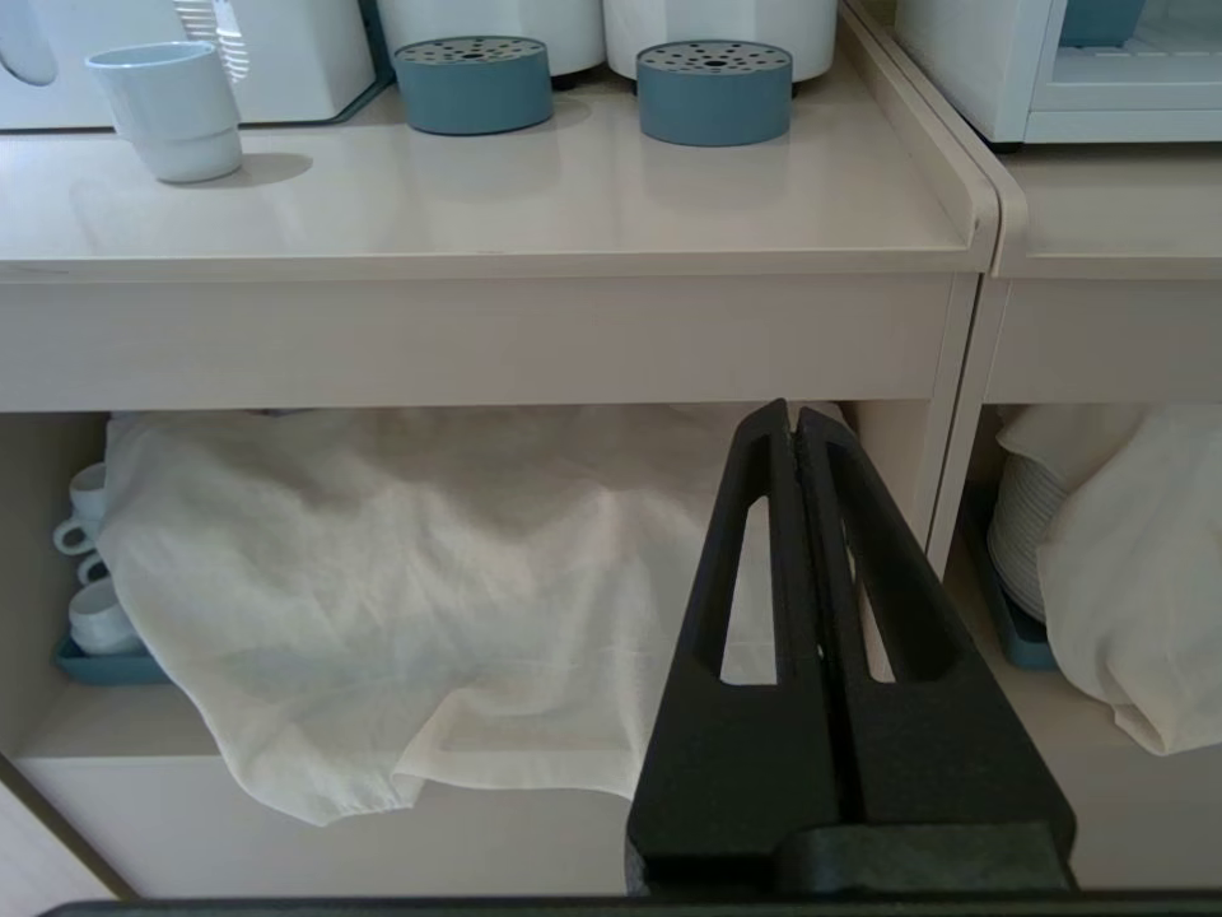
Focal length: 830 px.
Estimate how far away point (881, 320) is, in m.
0.499
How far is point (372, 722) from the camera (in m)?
0.797
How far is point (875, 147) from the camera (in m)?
0.610
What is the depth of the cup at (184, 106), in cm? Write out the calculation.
Physical span ≈ 7.4 cm
Opposite edges: (116, 128), (231, 92)
Apparent span = sqrt((231 - 116)^2 + (128 - 92)^2) = 121 px
Distance = focal length * physical span / apparent span = 830 * 7.4 / 121 = 50.8 cm
